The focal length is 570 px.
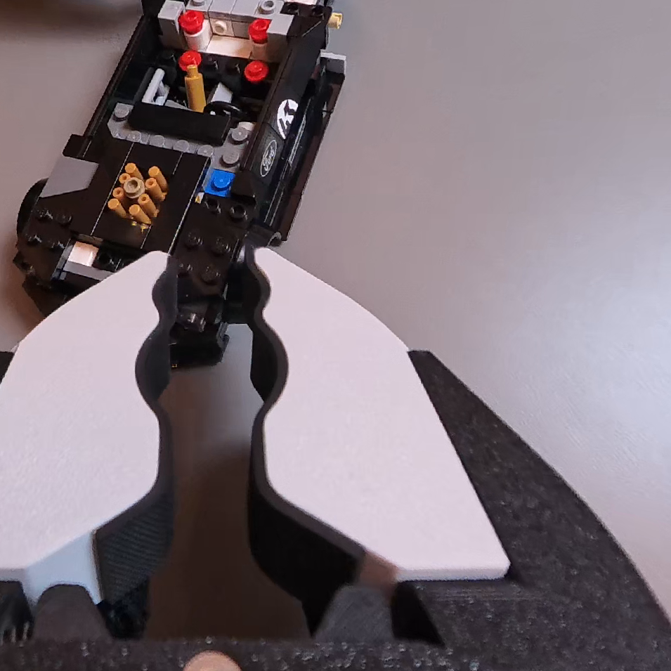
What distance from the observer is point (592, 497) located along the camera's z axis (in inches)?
6.21

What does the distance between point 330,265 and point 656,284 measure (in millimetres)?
86

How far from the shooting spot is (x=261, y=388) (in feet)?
0.36

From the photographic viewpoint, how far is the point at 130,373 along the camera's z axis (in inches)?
3.37

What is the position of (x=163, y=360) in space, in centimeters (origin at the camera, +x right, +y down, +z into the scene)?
(-3.2, 0.4, 9.8)

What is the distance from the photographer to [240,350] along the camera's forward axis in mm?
167

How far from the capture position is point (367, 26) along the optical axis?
200 millimetres

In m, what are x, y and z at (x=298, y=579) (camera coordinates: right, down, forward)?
(-0.006, 0.031, 0.076)

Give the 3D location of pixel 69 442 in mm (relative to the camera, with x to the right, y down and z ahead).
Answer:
(-37, 15, 73)

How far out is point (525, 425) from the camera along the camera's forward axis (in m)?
0.16

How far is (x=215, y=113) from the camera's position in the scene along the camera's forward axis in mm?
172

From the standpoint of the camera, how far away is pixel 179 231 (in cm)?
14.9

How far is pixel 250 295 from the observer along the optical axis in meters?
0.12
